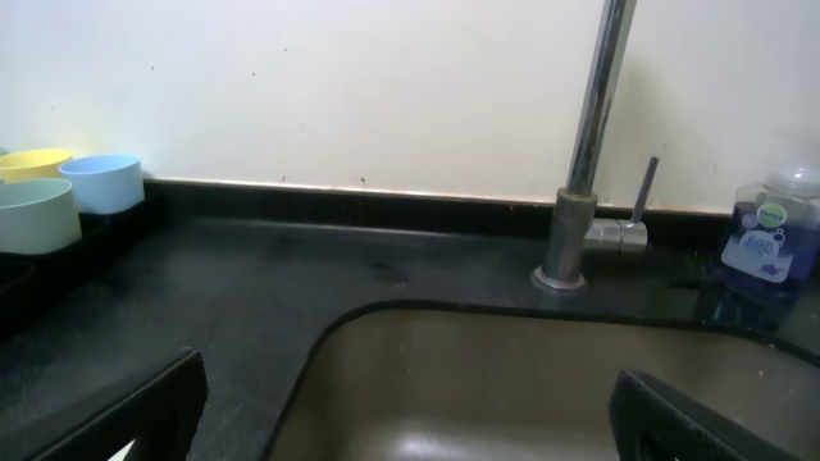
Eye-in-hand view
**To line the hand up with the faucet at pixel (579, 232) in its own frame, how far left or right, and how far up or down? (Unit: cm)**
The gripper should go 16.1 centimetres to the right and 11.7 centimetres down.

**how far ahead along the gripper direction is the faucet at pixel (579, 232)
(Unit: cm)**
Around 28.9 centimetres forward.

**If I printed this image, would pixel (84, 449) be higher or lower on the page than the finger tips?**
Pixel (84, 449) is lower in the image.

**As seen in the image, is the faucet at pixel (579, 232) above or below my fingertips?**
The faucet at pixel (579, 232) appears above the fingertips in the image.

